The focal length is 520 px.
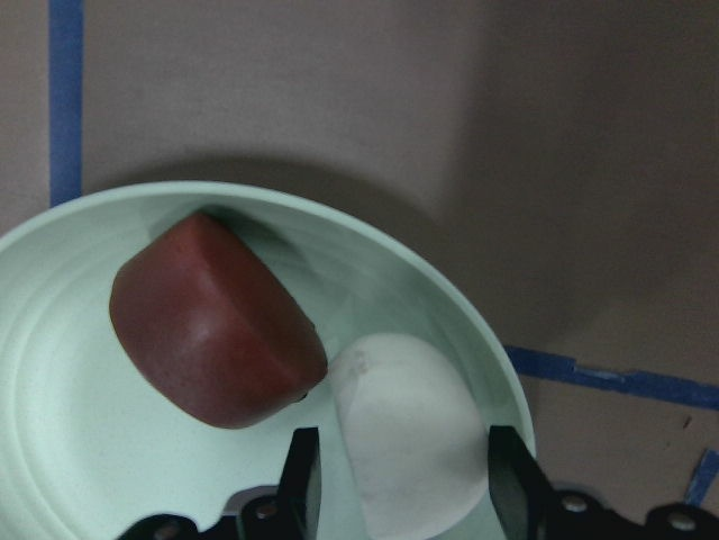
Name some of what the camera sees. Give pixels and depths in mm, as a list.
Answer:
- pale green plate [56,451]: 191 mm
- white bean-shaped bun [410,451]: 147 mm
- reddish-brown flat-topped bun [215,326]: 133 mm

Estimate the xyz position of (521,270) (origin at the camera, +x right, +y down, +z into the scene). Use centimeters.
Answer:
(5.2, 0.0, 17.1)

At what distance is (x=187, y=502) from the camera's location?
0.199 meters

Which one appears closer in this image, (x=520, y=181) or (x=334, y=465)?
(x=520, y=181)

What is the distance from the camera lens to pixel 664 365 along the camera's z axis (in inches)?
7.13

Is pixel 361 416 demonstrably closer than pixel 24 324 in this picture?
Yes

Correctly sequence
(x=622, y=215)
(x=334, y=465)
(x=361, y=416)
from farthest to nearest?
(x=334, y=465), (x=622, y=215), (x=361, y=416)

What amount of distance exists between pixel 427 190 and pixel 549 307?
5.8 centimetres

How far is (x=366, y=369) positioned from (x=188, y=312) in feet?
0.165

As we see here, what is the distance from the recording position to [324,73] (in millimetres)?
152

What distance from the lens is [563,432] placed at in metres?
0.191

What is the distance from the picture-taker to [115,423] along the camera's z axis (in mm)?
188

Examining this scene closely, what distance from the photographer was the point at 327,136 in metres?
0.158

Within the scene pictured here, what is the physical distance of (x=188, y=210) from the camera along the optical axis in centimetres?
14.7

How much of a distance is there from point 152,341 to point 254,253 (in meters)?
0.040

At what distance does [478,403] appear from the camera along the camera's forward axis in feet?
0.549

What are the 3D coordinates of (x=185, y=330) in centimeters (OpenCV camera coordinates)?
(-4.5, 1.5, 13.3)

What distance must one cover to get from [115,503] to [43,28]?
166 millimetres
